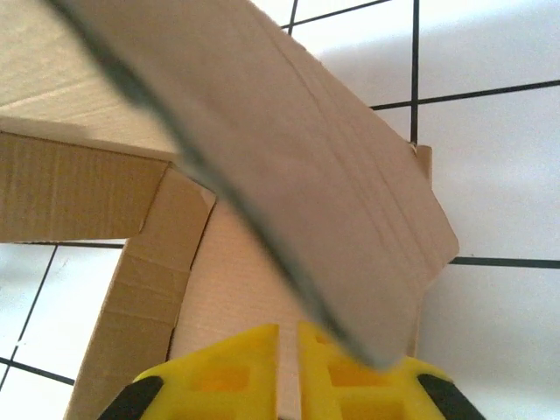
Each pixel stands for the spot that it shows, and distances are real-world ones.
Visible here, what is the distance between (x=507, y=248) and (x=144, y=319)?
0.194 metres

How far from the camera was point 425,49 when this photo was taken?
0.744 feet

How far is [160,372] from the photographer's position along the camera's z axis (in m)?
0.066

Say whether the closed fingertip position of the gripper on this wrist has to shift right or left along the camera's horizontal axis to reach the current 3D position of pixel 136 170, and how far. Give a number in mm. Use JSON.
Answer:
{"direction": "left", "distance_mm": 73}

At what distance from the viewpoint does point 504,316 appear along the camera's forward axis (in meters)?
0.154

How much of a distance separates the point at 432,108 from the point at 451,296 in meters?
0.112

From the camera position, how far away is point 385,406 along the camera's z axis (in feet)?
0.188

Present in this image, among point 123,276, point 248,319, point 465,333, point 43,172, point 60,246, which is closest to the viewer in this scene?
point 43,172

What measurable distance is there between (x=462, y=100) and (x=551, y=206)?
7.8cm

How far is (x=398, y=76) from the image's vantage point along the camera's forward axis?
0.227 meters

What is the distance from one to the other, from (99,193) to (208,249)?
90mm

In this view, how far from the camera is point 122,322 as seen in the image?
7.18 inches

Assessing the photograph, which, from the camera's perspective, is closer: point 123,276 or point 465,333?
point 465,333

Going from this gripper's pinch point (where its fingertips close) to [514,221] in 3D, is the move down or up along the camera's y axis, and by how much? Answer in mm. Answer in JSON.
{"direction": "up", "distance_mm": 30}

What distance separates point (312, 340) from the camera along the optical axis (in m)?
0.078

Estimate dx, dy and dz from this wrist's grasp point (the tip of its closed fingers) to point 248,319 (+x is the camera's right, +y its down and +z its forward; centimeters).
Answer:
(-2.1, 2.8, 11.0)

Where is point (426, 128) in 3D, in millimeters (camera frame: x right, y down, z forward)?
(87, -51, 205)

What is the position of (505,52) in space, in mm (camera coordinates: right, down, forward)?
(134, -96, 203)

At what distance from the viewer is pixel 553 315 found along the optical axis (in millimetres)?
147

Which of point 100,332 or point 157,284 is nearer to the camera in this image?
point 100,332

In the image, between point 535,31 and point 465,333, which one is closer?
point 465,333

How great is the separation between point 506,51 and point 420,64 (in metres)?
0.047

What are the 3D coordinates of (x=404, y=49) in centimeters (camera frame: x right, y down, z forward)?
(8.5, -11.2, 23.4)

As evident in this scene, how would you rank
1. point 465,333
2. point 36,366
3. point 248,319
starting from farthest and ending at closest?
point 36,366
point 248,319
point 465,333

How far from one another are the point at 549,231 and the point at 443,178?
0.054 metres

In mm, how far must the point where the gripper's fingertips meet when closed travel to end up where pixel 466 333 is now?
108

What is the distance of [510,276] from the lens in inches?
6.26
